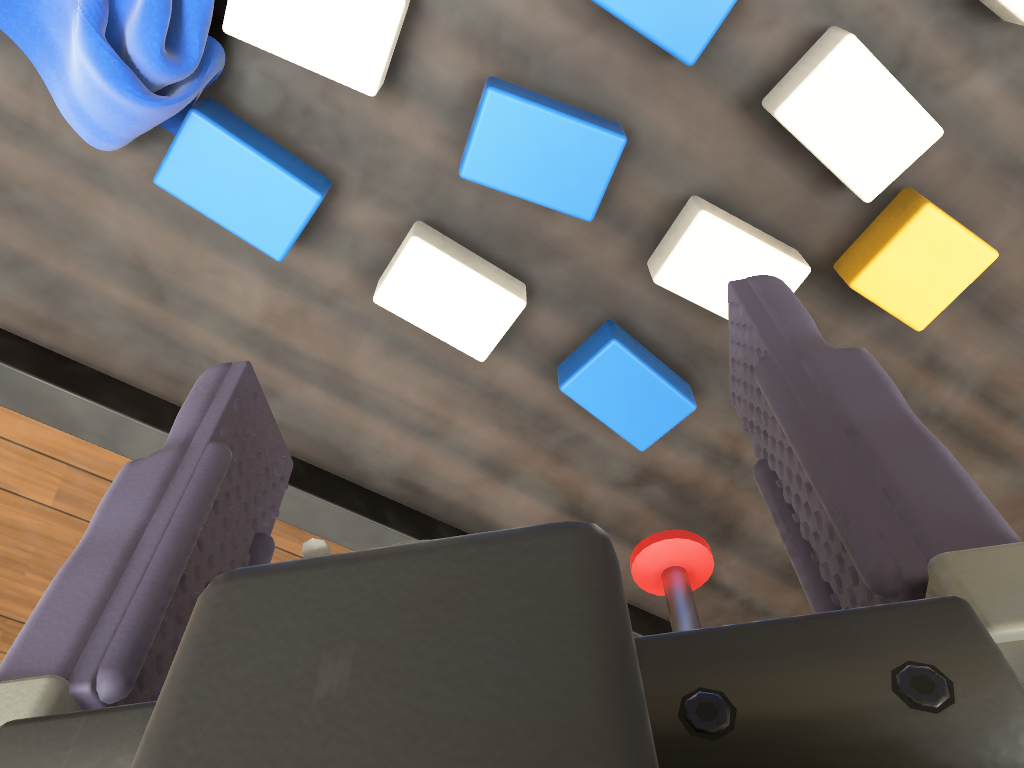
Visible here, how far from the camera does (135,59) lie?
1.192ft

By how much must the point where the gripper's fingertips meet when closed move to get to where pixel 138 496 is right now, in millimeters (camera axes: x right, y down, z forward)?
(-55, 19, -38)

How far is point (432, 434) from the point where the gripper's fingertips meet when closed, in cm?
38.3

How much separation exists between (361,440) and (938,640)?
0.49m

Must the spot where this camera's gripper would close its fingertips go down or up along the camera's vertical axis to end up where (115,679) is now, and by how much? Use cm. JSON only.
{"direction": "down", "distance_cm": 3.7}

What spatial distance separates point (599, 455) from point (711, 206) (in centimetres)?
19.5

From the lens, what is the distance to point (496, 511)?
576 millimetres

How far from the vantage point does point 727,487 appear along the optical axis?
563mm

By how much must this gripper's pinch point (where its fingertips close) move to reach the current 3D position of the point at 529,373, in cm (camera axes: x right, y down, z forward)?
(1.5, -0.6, 35.0)

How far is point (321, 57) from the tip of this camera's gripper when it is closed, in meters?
0.28

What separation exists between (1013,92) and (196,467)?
46.2cm

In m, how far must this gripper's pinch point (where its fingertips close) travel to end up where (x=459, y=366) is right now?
0.35

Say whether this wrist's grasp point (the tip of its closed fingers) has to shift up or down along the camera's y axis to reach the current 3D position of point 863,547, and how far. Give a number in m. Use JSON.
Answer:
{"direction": "down", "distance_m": 0.020}

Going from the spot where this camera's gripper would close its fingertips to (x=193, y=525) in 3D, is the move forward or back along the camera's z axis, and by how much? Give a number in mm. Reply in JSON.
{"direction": "back", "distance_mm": 42}

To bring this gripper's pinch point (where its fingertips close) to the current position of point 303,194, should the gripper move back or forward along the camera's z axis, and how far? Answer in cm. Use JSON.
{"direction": "forward", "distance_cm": 25.4}

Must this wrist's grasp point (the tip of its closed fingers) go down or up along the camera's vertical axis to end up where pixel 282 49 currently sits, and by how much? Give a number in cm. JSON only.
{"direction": "up", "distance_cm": 16.1}

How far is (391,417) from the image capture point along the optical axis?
20.78 inches

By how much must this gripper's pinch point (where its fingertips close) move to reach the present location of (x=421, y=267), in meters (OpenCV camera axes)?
(-0.048, -0.065, 0.278)

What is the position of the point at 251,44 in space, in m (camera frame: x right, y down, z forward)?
(-0.127, -0.165, 0.373)

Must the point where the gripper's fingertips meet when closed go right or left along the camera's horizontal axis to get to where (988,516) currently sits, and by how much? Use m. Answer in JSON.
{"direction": "right", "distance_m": 0.059}
